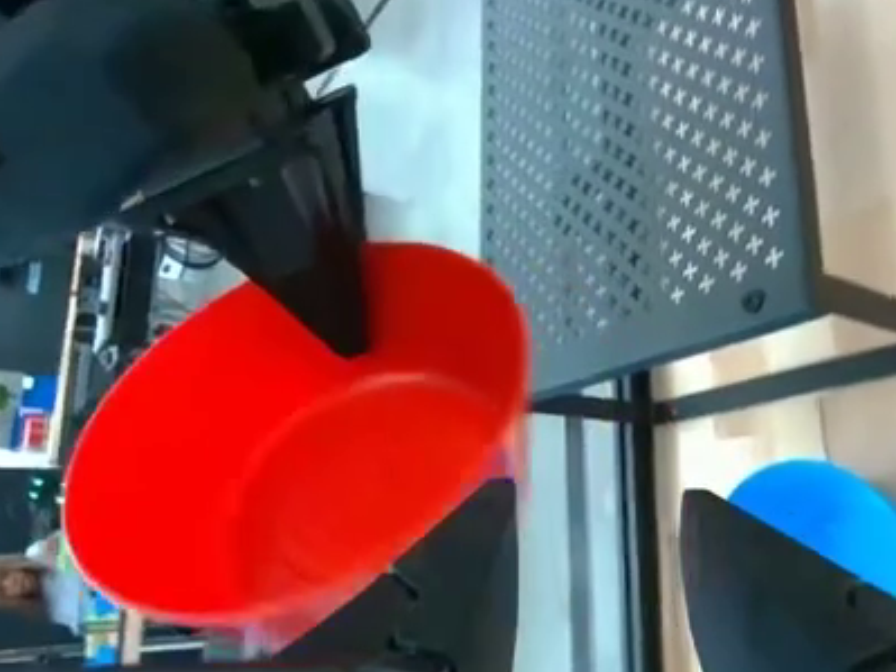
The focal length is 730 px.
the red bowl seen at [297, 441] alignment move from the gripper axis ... 8.5cm to the left, then 3.6cm down
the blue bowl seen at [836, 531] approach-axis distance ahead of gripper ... 22.9cm
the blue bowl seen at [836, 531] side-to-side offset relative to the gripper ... 14.2cm to the right
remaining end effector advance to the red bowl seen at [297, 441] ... 10.8cm
